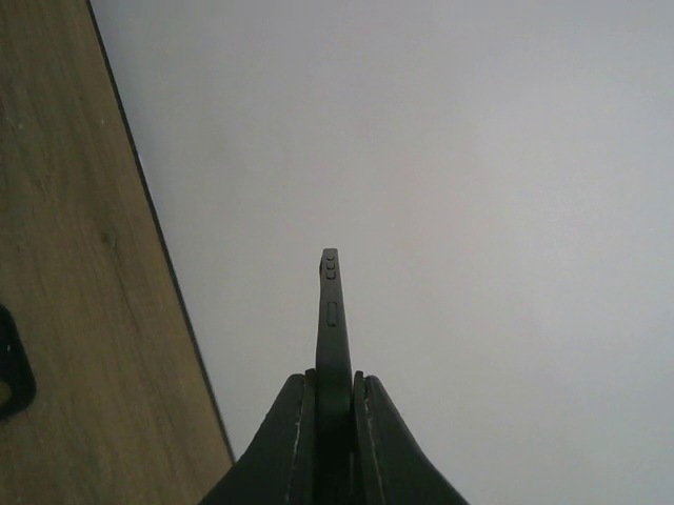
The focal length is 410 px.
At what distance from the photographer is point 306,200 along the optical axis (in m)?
0.51

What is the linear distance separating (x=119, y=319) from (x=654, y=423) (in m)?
0.57

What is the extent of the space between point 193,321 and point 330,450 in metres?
0.50

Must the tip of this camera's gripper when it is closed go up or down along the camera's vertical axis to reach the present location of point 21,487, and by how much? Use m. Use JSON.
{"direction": "down", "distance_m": 0.115}

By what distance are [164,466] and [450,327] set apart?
1.090 ft

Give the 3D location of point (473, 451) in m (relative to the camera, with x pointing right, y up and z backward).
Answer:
(0.164, -0.236, -0.483)

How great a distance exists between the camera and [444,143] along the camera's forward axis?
479mm

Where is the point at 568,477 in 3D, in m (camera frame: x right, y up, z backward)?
(0.267, -0.257, -0.465)

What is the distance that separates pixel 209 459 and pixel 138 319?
0.18 meters

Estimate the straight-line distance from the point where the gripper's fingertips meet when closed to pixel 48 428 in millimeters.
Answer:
297

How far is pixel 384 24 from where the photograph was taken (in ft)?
1.61

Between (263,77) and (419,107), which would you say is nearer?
(419,107)

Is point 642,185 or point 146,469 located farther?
point 642,185

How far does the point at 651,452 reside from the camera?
1.465 ft

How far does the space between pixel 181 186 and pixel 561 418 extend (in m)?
0.54

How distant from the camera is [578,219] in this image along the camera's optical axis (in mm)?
452

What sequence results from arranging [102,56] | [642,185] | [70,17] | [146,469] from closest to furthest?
[146,469]
[642,185]
[70,17]
[102,56]

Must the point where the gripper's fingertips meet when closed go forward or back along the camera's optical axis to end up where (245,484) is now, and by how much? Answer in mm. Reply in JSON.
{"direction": "back", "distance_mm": 40}

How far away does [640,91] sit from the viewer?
0.44 metres

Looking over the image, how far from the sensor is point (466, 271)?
47.8 centimetres

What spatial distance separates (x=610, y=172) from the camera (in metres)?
0.44

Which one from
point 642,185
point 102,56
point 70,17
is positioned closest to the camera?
point 642,185

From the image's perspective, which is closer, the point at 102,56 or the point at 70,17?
the point at 70,17

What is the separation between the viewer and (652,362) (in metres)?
0.44

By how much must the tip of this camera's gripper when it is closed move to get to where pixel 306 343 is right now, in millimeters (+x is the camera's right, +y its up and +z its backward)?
(-36, -79, -418)

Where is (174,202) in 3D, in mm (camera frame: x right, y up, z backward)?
(-213, 66, -542)

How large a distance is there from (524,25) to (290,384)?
0.52 meters
